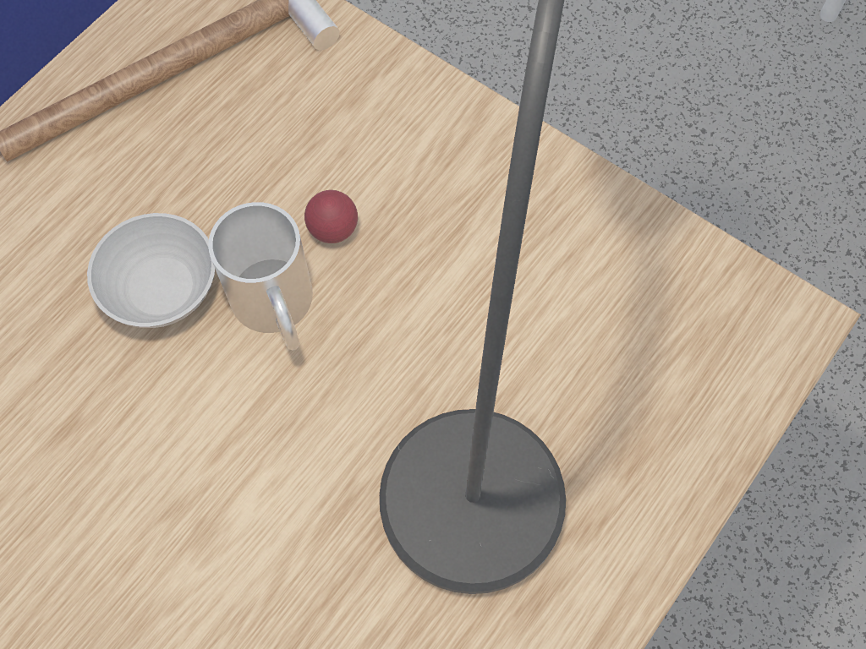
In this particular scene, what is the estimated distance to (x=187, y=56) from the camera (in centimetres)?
92.1

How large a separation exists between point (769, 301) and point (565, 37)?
1.001 metres

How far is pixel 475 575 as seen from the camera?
2.436 feet

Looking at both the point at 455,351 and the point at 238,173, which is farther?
the point at 238,173

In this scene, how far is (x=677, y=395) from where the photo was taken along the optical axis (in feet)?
2.677

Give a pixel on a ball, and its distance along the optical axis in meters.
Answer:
[331, 216], 0.834 meters

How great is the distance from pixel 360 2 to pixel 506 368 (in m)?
1.116

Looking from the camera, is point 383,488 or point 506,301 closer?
point 506,301

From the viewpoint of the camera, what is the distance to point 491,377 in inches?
22.47

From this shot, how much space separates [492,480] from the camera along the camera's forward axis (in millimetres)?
770

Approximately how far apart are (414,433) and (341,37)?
1.258 feet

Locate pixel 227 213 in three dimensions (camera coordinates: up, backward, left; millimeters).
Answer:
(81, -779, 150)

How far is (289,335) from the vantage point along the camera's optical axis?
2.523ft

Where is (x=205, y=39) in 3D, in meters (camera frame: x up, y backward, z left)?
(0.247, -0.924, 0.196)

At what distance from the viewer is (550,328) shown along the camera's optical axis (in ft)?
2.752

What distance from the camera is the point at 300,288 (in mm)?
804

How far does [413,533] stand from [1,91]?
0.706 meters

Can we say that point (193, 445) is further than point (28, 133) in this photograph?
No
